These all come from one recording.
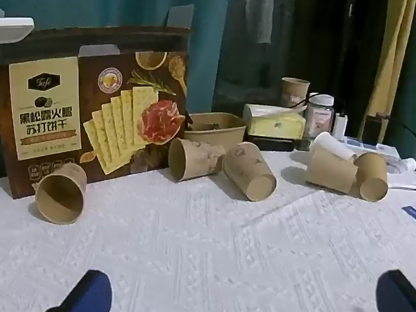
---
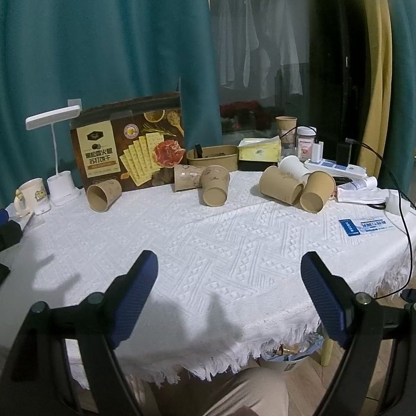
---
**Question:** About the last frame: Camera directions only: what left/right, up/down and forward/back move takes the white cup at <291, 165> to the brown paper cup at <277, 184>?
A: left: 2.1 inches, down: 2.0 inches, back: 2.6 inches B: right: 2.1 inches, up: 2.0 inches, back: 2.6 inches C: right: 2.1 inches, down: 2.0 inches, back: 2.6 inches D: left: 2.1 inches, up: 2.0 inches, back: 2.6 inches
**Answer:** A: left: 2.1 inches, down: 2.0 inches, back: 2.6 inches

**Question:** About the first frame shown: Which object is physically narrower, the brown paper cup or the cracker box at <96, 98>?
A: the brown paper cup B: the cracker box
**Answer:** A: the brown paper cup

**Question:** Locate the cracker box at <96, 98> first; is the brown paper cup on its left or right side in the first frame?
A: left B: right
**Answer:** B: right

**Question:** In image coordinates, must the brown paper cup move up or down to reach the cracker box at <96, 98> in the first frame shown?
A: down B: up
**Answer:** B: up

